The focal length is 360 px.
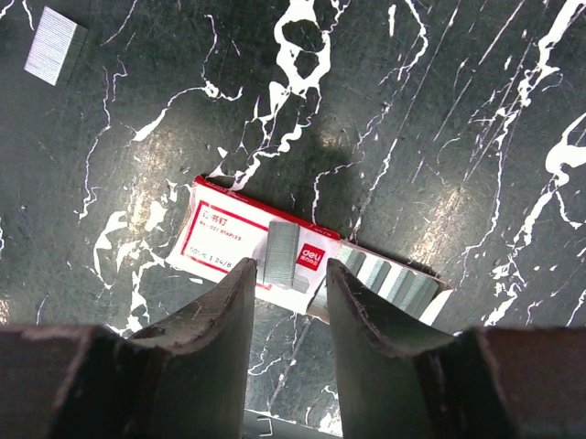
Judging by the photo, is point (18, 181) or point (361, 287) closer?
point (361, 287)

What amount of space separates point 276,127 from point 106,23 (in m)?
0.078

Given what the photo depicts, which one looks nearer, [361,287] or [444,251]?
[361,287]

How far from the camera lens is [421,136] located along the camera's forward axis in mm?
155

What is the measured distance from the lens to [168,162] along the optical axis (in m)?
0.155

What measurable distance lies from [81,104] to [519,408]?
0.173 metres

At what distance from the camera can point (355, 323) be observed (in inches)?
3.26

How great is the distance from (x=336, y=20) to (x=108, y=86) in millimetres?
96

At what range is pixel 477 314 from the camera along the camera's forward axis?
180mm

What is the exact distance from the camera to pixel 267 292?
6.33 inches

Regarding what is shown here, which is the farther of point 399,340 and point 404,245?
point 404,245

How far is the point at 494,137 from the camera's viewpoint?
15.6 cm

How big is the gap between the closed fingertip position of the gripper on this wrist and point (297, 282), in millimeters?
13

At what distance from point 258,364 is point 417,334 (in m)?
0.131

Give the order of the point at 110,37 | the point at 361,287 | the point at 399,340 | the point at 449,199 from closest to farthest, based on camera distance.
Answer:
the point at 399,340, the point at 361,287, the point at 110,37, the point at 449,199

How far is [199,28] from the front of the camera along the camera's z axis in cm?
14.1

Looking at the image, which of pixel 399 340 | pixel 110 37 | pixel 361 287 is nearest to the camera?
pixel 399 340

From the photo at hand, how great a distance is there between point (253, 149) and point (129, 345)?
0.405 ft

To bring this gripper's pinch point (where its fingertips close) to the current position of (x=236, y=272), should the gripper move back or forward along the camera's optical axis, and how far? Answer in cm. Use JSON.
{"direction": "back", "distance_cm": 2.2}

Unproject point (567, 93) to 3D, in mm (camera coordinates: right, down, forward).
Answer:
(116, -56, 152)

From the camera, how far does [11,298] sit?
17.1 centimetres

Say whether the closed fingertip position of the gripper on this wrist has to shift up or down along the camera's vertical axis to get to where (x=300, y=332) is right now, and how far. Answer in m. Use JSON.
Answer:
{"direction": "down", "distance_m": 0.035}

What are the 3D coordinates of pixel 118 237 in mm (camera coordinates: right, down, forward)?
(-82, 6, 164)

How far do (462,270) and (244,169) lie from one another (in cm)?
11.4

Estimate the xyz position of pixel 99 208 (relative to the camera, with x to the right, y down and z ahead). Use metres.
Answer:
(-0.089, -0.006, 0.160)

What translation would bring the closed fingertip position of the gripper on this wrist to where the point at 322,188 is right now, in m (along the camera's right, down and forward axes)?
(0.013, -0.035, 0.011)

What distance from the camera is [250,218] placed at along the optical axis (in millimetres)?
152
